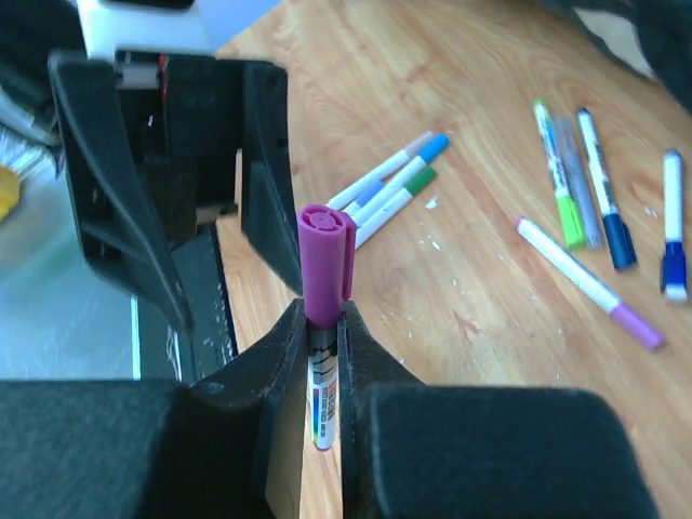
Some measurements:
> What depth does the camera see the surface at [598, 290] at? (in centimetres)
about 27.6 centimetres
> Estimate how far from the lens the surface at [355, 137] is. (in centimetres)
about 45.3 centimetres
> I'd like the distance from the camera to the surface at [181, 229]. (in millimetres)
about 239 millimetres
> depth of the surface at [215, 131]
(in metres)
about 0.223 metres
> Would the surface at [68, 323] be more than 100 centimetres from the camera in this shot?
no
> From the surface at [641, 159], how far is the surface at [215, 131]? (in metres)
about 0.301 metres
